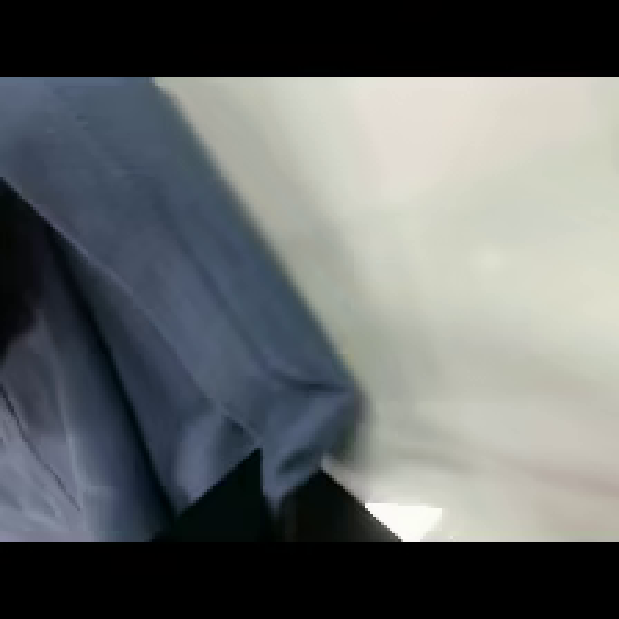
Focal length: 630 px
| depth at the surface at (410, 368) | 0.153 m. |
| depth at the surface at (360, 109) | 0.131 m. |
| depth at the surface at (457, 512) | 0.163 m. |
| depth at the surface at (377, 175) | 0.135 m. |
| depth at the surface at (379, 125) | 0.130 m. |
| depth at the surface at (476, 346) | 0.140 m. |
